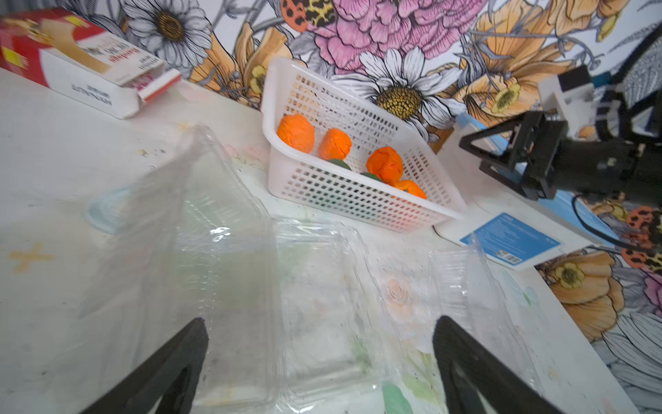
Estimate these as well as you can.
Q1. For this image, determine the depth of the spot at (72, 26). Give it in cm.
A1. 29.4 centimetres

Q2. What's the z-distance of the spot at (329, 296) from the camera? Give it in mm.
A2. 279 millimetres

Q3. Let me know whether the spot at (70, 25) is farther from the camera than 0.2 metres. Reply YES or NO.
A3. YES

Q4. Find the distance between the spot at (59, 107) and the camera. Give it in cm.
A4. 26.3 centimetres

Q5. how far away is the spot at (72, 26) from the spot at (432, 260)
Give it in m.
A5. 0.619 metres

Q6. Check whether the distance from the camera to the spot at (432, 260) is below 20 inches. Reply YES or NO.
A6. YES

